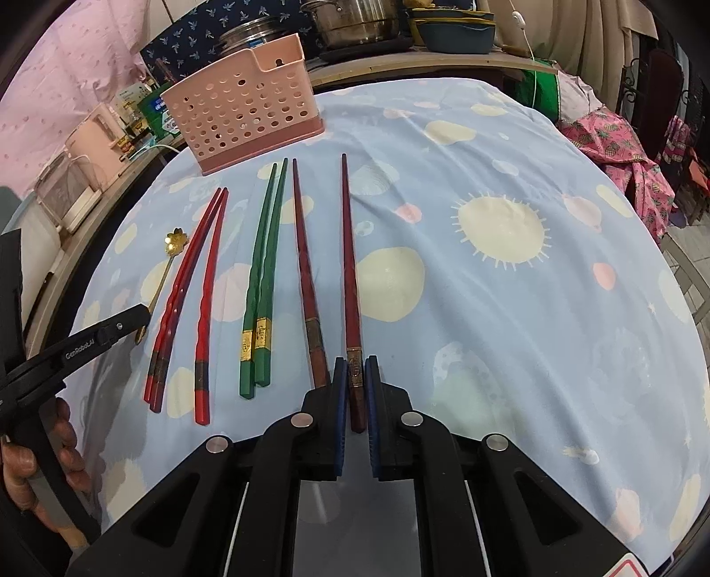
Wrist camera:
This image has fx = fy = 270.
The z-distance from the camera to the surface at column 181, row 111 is 233 mm.
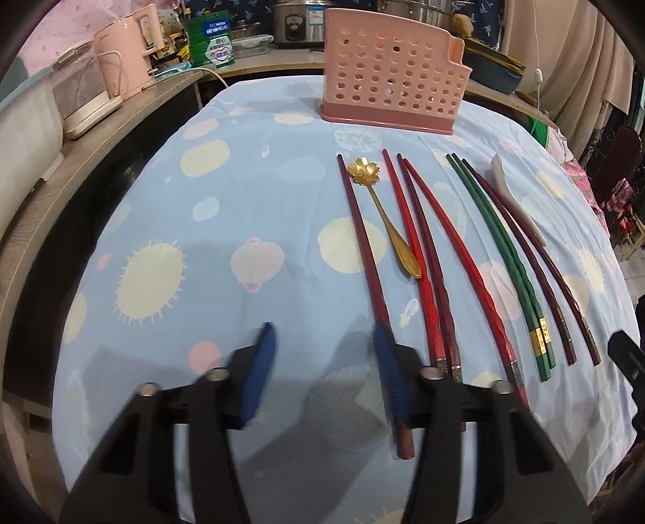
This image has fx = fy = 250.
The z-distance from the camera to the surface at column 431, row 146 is 242 mm.
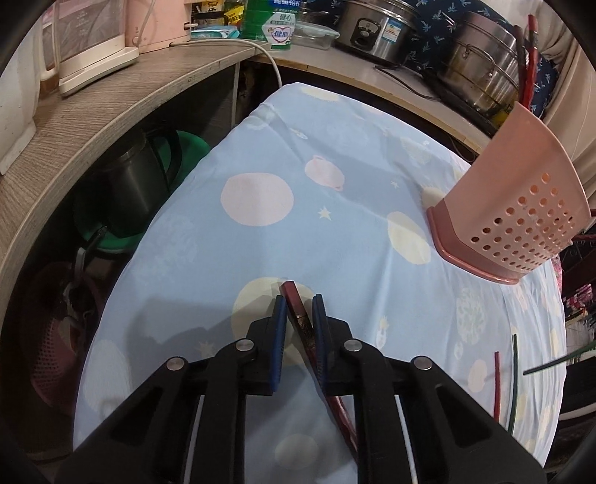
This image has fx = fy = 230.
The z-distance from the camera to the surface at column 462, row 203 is 155 mm.
